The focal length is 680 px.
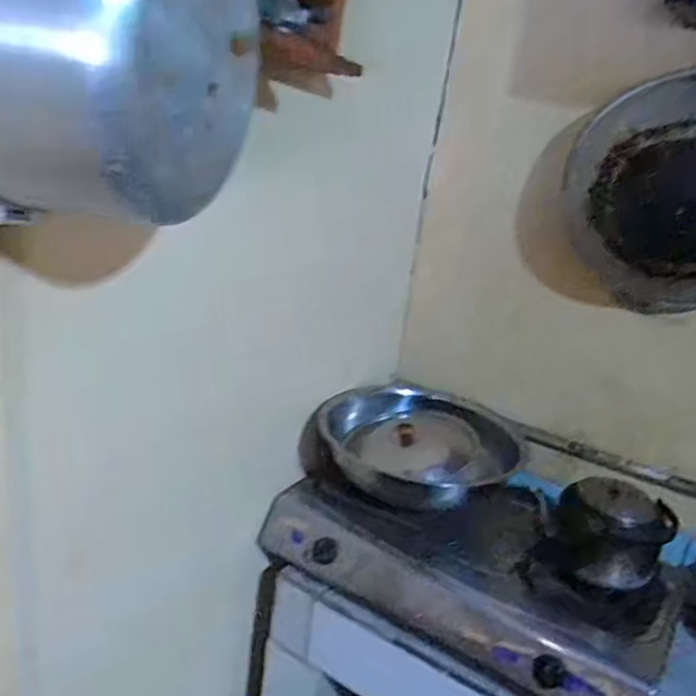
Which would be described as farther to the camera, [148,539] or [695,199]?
[148,539]

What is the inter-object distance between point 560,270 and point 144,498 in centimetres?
99.9

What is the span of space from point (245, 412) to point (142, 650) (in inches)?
21.48

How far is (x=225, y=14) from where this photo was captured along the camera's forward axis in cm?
58.6

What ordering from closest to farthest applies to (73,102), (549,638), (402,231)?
1. (73,102)
2. (549,638)
3. (402,231)

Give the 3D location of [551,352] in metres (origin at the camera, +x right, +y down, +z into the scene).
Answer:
(0.499, 0.011, 1.663)

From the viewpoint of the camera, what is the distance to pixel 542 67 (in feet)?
4.09

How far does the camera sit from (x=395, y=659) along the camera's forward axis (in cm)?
116.3

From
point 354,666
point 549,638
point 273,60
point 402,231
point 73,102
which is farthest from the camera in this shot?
point 402,231

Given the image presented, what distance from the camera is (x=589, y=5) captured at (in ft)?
3.77

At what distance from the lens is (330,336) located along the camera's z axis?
1.53m

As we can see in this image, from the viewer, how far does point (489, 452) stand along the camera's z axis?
4.262ft

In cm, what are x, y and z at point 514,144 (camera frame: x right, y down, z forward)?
(33.2, -40.6, 135.5)

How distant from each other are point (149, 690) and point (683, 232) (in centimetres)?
137.1

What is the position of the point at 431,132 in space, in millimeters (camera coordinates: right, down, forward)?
(177, -459, 1445)

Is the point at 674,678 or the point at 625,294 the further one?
the point at 625,294

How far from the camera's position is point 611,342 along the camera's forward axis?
148.9cm

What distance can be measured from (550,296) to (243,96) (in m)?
1.04

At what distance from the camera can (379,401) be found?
1.43 m

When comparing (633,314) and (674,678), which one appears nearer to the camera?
(674,678)

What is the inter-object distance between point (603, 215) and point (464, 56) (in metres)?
0.44

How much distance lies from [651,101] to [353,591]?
3.157ft

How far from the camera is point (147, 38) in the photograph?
486 mm
